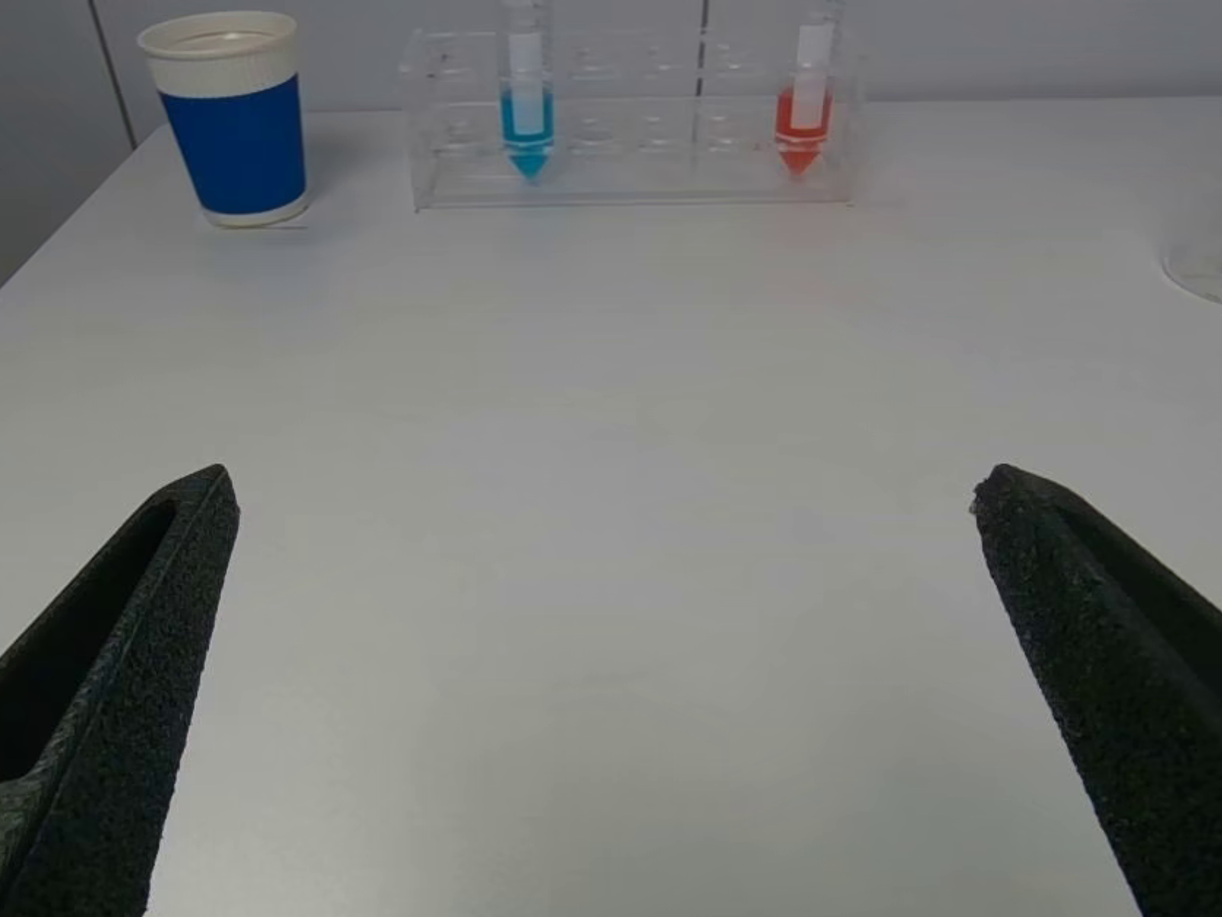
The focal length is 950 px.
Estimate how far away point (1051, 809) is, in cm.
23.3
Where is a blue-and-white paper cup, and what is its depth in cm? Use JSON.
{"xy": [221, 56], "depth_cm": 44.6}
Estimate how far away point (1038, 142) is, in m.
0.571
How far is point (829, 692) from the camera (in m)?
0.262
